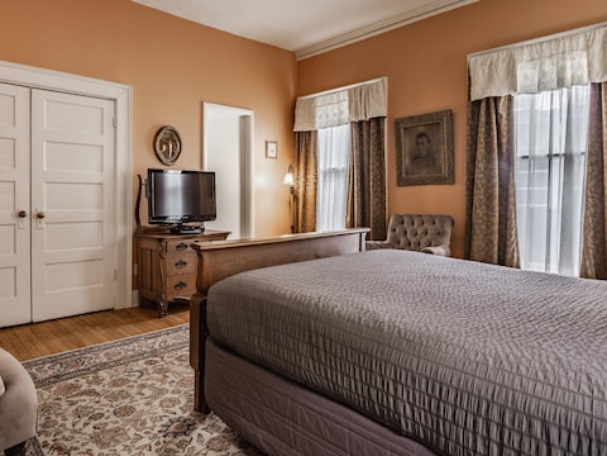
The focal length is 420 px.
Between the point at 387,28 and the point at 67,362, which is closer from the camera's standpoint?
the point at 67,362

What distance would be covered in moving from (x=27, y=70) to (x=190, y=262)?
220 cm

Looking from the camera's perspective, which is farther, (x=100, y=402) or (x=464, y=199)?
(x=464, y=199)

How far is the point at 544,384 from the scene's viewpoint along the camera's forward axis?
1.02m

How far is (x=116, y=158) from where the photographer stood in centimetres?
403

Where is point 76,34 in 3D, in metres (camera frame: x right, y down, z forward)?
(-2.09, -1.78, 3.73)

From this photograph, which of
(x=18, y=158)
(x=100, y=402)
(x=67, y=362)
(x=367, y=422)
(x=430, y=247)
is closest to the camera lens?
(x=367, y=422)

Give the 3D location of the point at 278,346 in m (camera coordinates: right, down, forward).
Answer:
(-0.10, 0.45, 1.60)

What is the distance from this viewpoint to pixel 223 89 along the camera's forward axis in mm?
4897

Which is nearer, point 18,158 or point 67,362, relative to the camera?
point 67,362

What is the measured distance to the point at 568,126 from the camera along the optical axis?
364cm

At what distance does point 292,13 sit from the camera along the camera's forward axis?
4504 mm

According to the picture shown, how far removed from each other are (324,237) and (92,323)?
2323 millimetres

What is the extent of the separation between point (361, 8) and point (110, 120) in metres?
2.81

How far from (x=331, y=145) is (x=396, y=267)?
340 centimetres

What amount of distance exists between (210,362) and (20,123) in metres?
2.91

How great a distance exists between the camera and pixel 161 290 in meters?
3.89

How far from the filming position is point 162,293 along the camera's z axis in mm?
3866

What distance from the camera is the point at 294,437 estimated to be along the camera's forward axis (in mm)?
1552

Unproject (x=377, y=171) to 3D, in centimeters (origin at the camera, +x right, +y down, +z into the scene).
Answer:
(83, -64, 486)

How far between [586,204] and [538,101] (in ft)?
3.18

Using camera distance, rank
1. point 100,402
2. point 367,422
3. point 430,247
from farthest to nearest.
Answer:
1. point 430,247
2. point 100,402
3. point 367,422

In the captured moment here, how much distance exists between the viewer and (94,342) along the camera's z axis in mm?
3156
